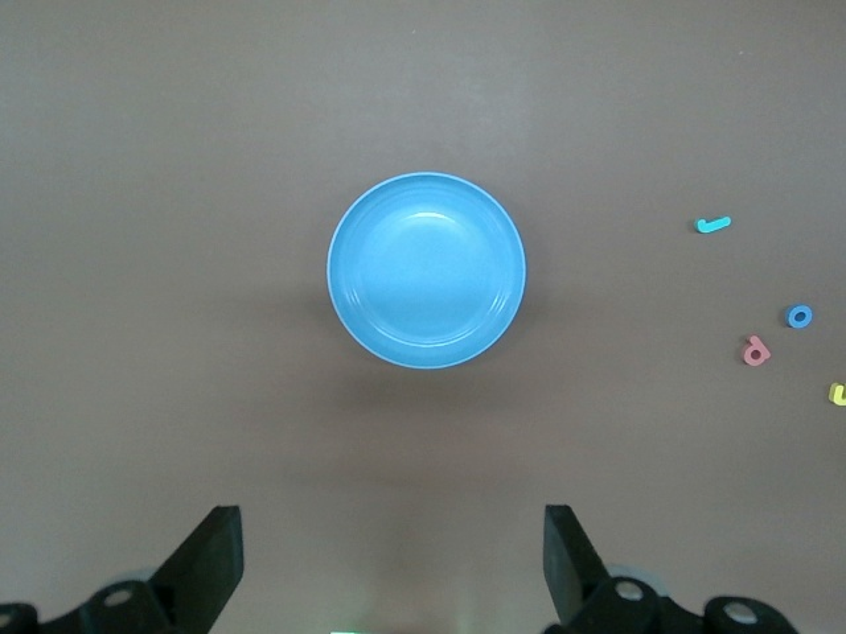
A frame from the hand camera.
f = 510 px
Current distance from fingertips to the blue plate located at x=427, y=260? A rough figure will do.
38 centimetres
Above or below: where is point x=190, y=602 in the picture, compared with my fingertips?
below
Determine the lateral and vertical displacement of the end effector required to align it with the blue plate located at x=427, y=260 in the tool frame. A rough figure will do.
1 centimetre right / 9 centimetres up
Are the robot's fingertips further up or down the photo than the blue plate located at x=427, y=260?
down
